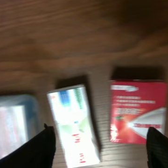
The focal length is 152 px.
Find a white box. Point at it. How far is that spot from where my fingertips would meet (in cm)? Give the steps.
Where the fingertips would meet: pixel (100, 138), depth: about 9.5 cm
White box: pixel (73, 123), depth: about 21.5 cm
Forward = object depth - fingertip depth = 21.5 - 9.5 = 12.0 cm
Right of the fingertips: about -3.9 cm
Down from the fingertips: about 2.3 cm
Distance = sqrt(forward^2 + right^2 + down^2) = sqrt(12.0^2 + (-3.9)^2 + 2.3^2) = 12.8 cm
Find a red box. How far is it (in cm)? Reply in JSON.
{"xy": [138, 110], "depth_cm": 19.8}
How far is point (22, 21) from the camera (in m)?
0.223
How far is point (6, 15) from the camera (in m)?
0.224
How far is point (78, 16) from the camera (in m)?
0.216
